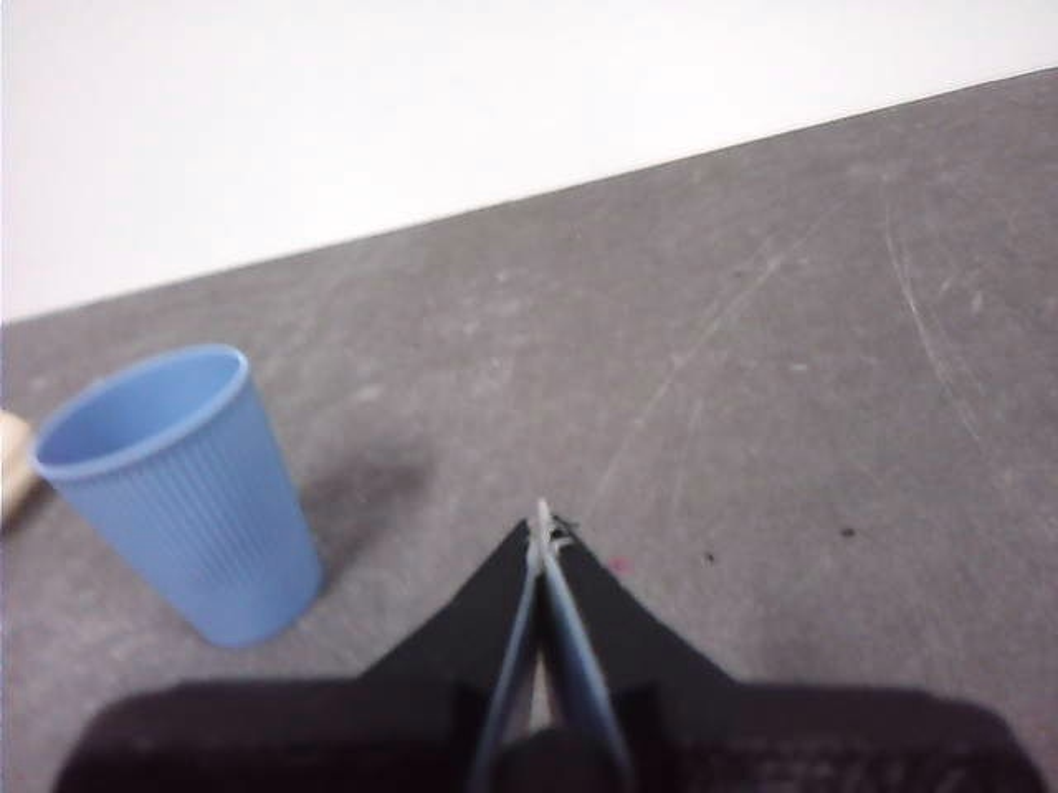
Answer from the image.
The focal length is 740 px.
Roughly how long would you say the cup is, in inches?

4.9

